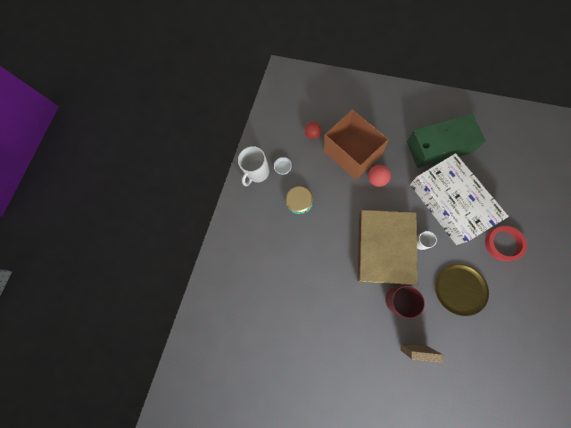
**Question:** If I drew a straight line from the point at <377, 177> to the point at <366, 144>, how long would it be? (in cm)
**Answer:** 15

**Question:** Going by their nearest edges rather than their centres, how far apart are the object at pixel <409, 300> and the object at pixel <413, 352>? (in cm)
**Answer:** 7

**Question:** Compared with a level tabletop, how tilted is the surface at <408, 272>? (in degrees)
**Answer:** 0

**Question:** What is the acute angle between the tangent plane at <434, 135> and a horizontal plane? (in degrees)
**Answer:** 0

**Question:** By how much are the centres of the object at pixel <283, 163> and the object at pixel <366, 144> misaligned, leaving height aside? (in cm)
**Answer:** 23

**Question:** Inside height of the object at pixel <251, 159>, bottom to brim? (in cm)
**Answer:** 9

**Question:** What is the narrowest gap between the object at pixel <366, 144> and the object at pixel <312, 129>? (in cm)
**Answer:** 4

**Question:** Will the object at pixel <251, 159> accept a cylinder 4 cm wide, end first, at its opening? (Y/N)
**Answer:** Y

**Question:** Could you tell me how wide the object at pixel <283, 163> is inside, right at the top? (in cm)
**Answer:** 6

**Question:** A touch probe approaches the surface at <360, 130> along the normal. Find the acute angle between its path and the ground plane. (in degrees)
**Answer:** 0

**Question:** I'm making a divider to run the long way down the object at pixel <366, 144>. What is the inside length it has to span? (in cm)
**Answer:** 14

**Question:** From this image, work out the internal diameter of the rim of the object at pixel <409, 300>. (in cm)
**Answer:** 8

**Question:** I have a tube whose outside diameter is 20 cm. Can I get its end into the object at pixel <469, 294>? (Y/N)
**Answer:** N

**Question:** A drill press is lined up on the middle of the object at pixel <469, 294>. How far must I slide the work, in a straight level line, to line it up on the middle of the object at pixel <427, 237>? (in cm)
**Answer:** 16

